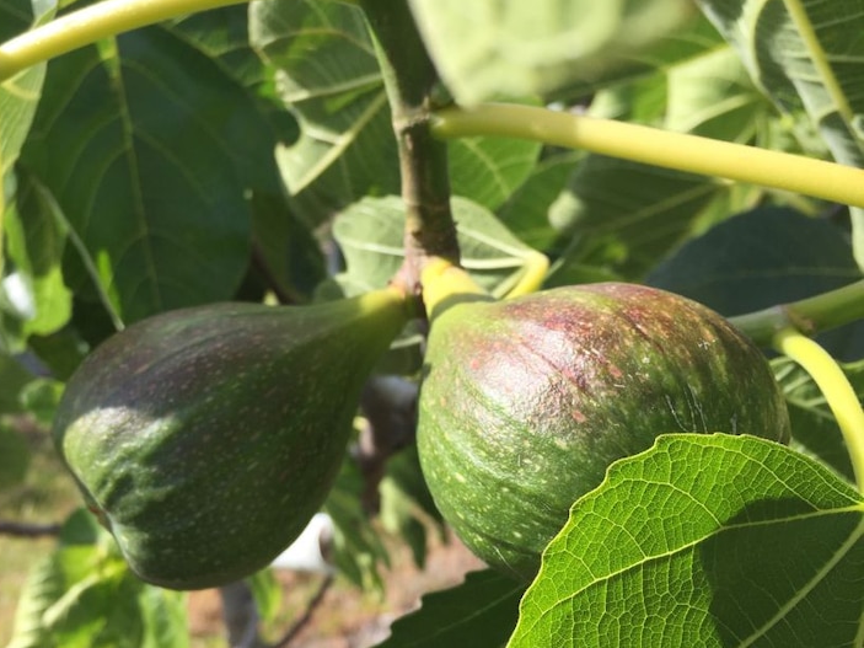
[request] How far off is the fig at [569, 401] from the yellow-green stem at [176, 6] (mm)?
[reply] 76 millimetres.
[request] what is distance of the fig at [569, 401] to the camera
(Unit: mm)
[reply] 205 millimetres.
